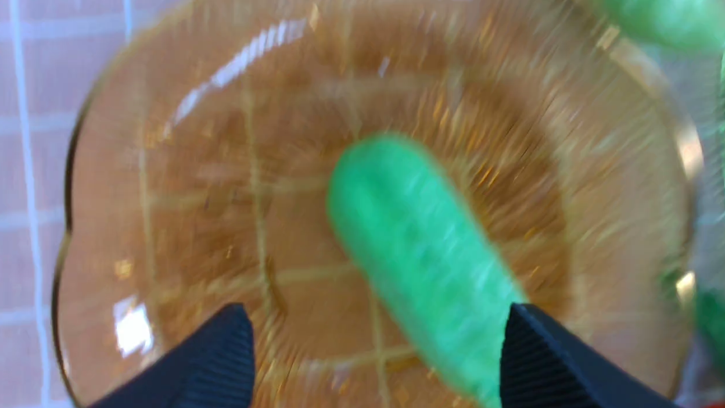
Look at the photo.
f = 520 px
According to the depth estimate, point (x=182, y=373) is 84 mm from the camera.
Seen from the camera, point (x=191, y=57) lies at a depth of 213 mm.
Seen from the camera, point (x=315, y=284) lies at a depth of 213 mm.
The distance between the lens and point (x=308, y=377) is 211 mm.
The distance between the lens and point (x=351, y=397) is 212 mm.
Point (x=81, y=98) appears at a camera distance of 209 mm.
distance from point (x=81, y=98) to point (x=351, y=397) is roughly 160 mm
